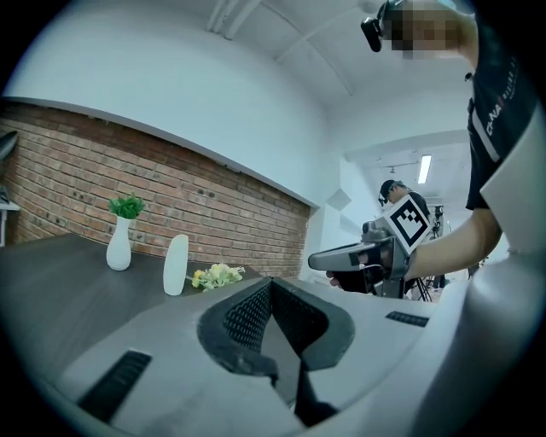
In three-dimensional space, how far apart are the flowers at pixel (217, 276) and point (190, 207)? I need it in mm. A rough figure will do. 494
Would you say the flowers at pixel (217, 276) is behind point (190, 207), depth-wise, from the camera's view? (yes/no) No
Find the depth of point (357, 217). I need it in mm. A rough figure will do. 2157
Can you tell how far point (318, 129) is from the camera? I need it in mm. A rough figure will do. 1452
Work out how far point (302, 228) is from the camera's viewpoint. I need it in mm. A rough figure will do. 1394
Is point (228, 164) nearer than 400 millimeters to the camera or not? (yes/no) No
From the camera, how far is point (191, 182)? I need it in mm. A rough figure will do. 722
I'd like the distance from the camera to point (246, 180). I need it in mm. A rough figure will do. 968
